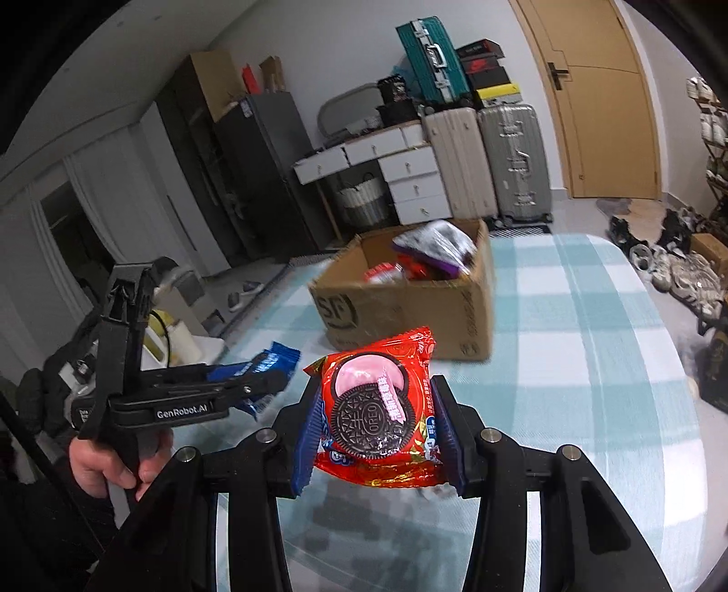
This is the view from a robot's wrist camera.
Give the 3D distance separating the red Oreo packet at column 380, row 410 and the spot at pixel column 219, row 269. Measure in cm. Tell me briefly. Somewhere around 382 centimetres.
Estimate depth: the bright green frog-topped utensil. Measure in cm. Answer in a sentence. There isn't a bright green frog-topped utensil in this view.
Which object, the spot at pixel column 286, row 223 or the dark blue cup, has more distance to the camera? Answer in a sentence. I can't spot any dark blue cup.
What's the distance to the spot at pixel column 389, row 98 from the camera position (cm)? Tell me briefly. 152 centimetres from the camera.
Please report the distance between the lens and the spot at pixel column 459, row 106. Measure in cm. Tell me briefly. Approximately 138 centimetres.
